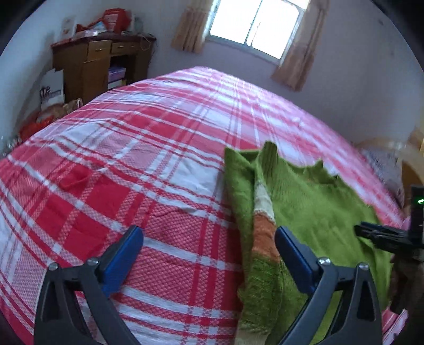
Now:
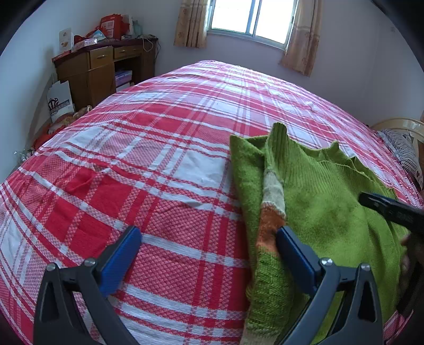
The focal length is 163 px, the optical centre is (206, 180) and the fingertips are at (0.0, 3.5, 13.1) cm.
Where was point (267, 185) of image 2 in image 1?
[258, 195]
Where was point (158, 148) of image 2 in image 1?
[154, 152]
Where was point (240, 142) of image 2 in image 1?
[234, 155]
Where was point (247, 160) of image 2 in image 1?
[239, 172]
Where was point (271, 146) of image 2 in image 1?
[261, 162]
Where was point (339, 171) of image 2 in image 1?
[322, 189]
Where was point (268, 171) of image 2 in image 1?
[259, 183]
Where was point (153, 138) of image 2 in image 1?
[149, 142]
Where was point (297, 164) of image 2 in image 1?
[284, 182]
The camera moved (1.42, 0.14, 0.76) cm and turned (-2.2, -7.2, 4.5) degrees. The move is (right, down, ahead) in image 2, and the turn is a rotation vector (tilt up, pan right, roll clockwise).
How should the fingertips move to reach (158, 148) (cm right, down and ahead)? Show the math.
Match in image 1: (154, 152)
Lens distortion: small
Without the rotation = (154, 152) rotated by (2.2, 7.2, -4.5) degrees = (173, 150)
Parallax in x = 173 - 158 = 15 px
Pixels from centre = 173 - 206 = -33 px
Depth = (focal length * move right - pixels from centre * move ahead) / parallax = (163 * 1.42 - (-33) * 0.76) / 15 = (231.46 - (-25.08)) / 15 = 256.54 / 15 = 17.1 cm
Right of the camera ~ -5.3 cm
Down from the camera ~ -3.6 cm
Offset = (right, down, depth) - fingertips = (-5.3, -3.6, 17.1) - (0.0, 3.5, 13.1) = (-5.3, -7.1, 4.0) cm
Would the fingertips close on that exact spot? no
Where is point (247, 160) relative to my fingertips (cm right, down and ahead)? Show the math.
Match in image 1: (239, 172)
Lens distortion: small
Without the rotation = (239, 172) rotated by (2.2, 7.2, -4.5) degrees = (260, 162)
Parallax in x = 260 - 247 = 13 px
Pixels from centre = 260 - 206 = 54 px
Depth = (focal length * move right - pixels from centre * move ahead) / parallax = (163 * 1.42 - 54 * 0.76) / 13 = (231.46 - 41.04) / 13 = 190.42 / 13 = 14.6 cm
Right of the camera = (x - centre x) * depth / focal length = (247 - 206) * 14.6 / 163 = 3.7 cm
Down from the camera = (y - centre y) * depth / focal length = (160 - 180) * 14.6 / 163 = -1.8 cm
Offset = (right, down, depth) - fingertips = (3.7, -1.8, 14.6) - (0.0, 3.5, 13.1) = (3.7, -5.3, 1.5) cm
Would the fingertips close on that exact spot? no
